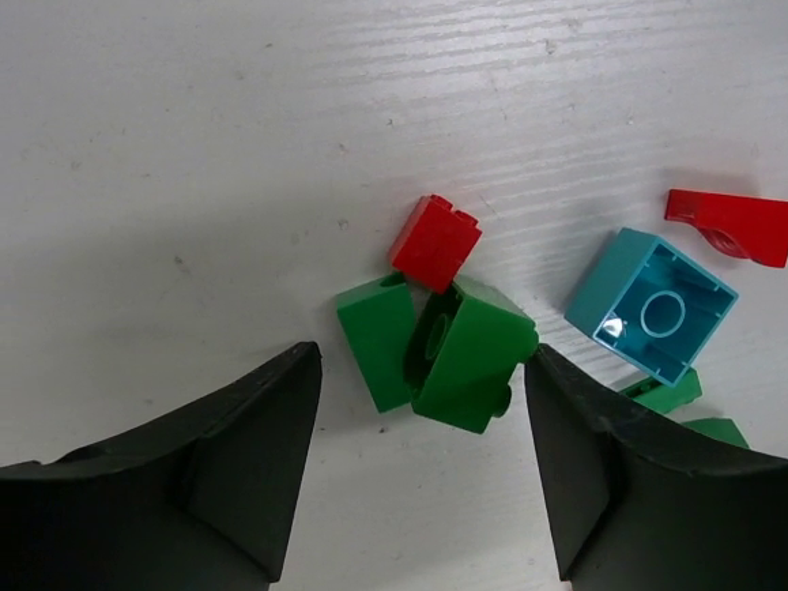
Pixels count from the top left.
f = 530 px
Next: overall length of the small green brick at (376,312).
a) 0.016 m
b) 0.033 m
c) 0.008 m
b

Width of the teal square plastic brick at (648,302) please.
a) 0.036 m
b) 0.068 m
a

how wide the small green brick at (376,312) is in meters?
0.016 m

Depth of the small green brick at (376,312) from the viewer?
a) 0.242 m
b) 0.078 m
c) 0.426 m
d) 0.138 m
d

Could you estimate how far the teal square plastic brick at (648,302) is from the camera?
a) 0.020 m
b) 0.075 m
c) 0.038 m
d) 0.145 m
d

